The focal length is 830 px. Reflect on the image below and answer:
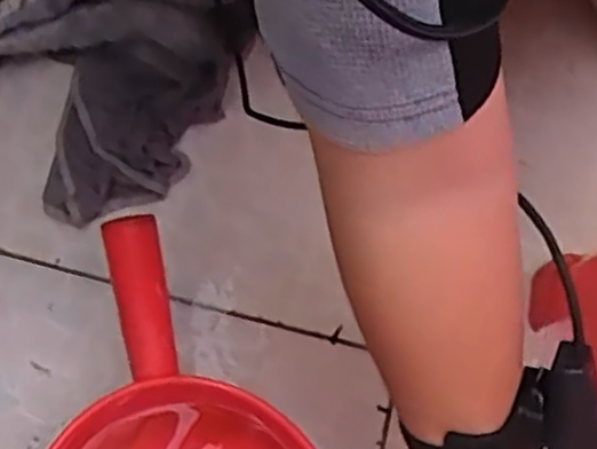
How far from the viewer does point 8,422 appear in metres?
0.602

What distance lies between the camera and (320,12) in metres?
0.288

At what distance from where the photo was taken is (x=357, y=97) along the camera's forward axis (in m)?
0.312

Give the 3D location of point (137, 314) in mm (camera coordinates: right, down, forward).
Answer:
(-102, 57, 520)

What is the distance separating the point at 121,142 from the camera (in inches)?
26.29

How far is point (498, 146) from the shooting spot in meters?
0.364

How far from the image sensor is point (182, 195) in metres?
0.675

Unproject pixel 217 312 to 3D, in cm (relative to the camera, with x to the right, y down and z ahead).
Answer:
(-6.4, 6.9, 64.8)

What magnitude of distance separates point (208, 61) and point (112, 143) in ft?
0.336

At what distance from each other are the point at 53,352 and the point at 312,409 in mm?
203

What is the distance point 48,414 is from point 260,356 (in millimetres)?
166

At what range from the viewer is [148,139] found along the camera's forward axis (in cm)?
67.3

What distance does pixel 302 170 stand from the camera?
699 millimetres

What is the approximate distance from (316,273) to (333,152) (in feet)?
1.039

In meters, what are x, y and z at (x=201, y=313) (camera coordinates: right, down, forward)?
(-0.076, 0.069, 0.644)

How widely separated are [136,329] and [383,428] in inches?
8.31

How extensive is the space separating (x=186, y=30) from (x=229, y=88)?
0.062 m

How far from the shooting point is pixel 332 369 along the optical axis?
24.87 inches
